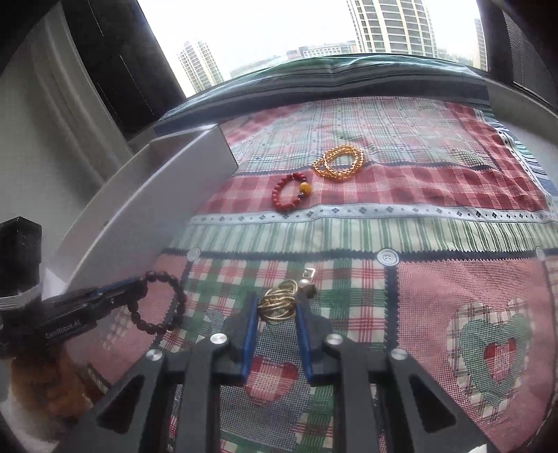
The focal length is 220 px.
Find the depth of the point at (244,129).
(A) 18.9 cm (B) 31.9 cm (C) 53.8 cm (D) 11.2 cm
C
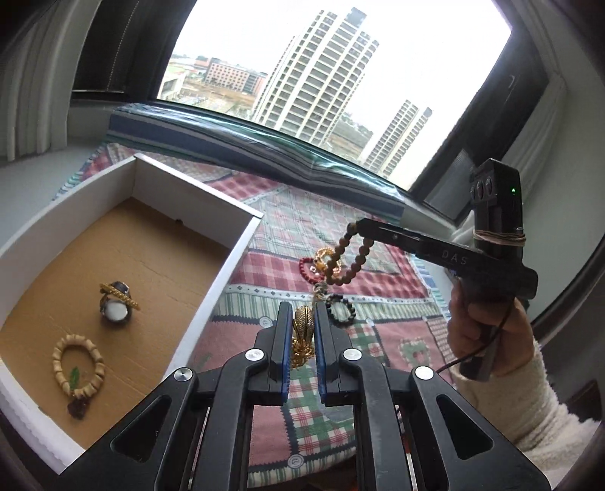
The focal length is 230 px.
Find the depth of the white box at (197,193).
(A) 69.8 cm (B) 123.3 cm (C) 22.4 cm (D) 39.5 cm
D
